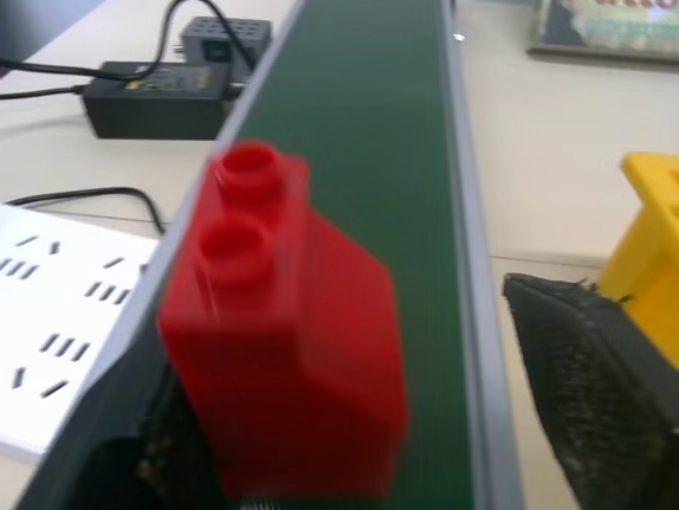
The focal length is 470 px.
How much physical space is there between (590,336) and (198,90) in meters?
0.288

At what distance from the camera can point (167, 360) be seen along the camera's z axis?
6.7 centimetres

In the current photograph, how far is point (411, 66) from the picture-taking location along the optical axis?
0.232m

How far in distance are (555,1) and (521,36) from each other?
6.1 centimetres

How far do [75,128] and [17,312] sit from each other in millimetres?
190

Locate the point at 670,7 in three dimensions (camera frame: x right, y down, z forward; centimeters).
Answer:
(28.0, -21.0, 39.5)

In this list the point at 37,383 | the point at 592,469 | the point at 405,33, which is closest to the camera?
the point at 592,469

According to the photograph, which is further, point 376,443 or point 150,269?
point 150,269

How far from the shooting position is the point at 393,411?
8.3cm

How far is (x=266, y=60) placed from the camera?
23.3 centimetres

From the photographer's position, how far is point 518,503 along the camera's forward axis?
91mm

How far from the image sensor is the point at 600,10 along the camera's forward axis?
39.9cm

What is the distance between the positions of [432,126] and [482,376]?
0.115 metres

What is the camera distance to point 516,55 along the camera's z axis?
430mm

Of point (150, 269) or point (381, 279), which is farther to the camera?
point (150, 269)

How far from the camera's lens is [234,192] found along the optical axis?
0.069 metres

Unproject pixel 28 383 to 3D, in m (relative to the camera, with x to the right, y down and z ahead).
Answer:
(-0.103, 0.043, 0.155)

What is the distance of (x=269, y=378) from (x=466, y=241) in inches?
3.83

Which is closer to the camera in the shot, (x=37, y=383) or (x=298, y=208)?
(x=298, y=208)

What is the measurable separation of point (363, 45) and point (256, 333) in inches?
8.94

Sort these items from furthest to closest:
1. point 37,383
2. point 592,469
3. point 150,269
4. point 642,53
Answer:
1. point 642,53
2. point 37,383
3. point 150,269
4. point 592,469

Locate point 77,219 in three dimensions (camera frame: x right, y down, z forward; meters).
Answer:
(-0.144, -0.020, 0.256)

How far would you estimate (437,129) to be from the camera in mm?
191
